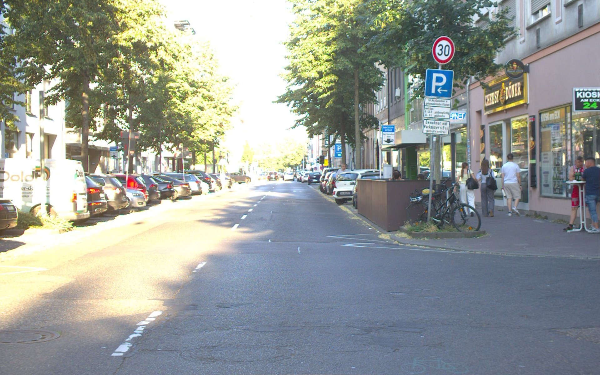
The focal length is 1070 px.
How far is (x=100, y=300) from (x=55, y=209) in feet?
52.3

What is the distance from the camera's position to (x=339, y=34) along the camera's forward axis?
5096cm

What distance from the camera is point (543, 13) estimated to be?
29814 mm

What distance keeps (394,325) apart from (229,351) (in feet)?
7.09

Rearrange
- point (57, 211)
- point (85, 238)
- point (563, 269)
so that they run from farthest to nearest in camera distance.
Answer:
point (57, 211), point (85, 238), point (563, 269)

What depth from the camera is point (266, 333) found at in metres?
10.1

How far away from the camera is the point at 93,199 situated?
29.8 meters

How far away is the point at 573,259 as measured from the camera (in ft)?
61.8

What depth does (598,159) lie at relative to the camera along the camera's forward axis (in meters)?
22.6

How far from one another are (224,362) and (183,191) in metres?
51.5

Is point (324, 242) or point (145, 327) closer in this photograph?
point (145, 327)

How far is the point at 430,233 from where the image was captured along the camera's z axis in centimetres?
2327

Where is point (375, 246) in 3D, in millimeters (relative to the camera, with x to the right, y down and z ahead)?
(1609, 1288, 22215)

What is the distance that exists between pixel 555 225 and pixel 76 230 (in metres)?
12.1

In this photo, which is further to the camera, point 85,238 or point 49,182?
point 49,182

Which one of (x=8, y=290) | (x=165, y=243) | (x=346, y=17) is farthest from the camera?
(x=346, y=17)

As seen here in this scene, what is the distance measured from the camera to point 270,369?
27.5ft

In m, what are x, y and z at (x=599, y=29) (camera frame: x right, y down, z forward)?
(6.68, -3.38, 23.71)

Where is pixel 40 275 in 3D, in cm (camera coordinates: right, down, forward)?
(-393, 140, 1637)

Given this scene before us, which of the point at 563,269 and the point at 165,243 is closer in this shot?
the point at 563,269

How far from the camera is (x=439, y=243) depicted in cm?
2231

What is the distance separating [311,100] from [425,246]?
137 feet

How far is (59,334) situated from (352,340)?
2751mm
